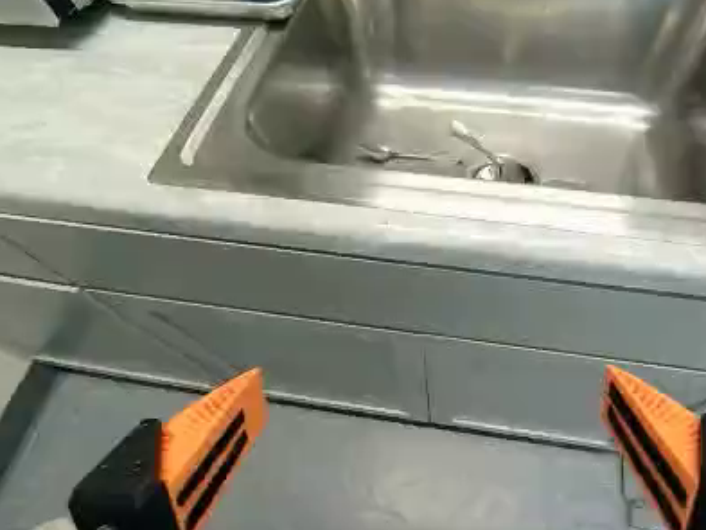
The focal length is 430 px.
**Question:** Straight-line distance, the spot at x=49, y=345 to the spot at x=410, y=315, in cm? No need to be exact. Tell me briefly.
**Answer:** It's about 82 centimeters.

**Question:** Compute the depth of the spot at x=647, y=324 in camera coordinates. (in cm) No need to be exact. Tell me briefly.
**Answer:** 36 centimeters or so.

**Question:** How far does the camera sit from the spot at x=410, y=315, in cm? No need to be exact. Tell me briefly.
**Answer:** Roughly 47 centimeters.

**Question:** Which one is less deep in the scene, the spot at x=49, y=345 or the spot at x=90, y=320? Tell me briefly.
**Answer:** The spot at x=90, y=320 is in front.

**Question:** Report the depth value at the spot at x=35, y=209. (in cm) No need to be exact. Tell me briefly.
**Answer:** The spot at x=35, y=209 sits about 49 centimeters away.

